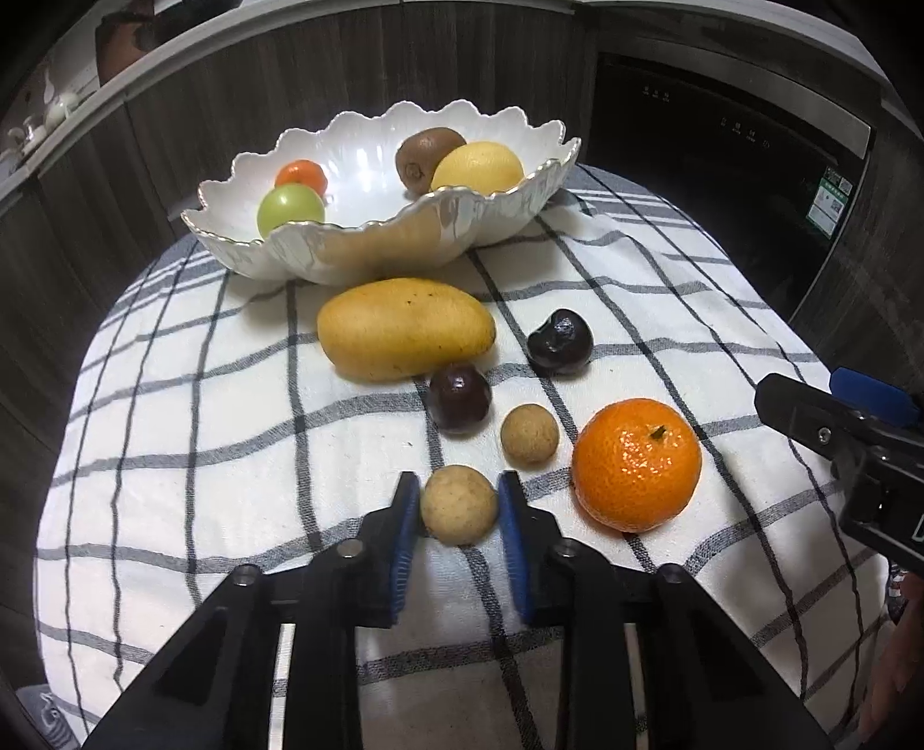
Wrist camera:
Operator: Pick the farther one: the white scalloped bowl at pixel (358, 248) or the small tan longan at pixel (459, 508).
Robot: The white scalloped bowl
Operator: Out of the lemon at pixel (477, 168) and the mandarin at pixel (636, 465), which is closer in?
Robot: The mandarin
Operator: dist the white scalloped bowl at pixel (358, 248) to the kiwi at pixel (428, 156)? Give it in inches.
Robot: 5.1 inches
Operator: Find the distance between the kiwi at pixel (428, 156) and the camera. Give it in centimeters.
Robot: 21.4 centimeters
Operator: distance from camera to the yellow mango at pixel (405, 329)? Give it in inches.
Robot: 5.4 inches
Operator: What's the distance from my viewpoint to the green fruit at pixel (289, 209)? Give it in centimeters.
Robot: 18.5 centimeters
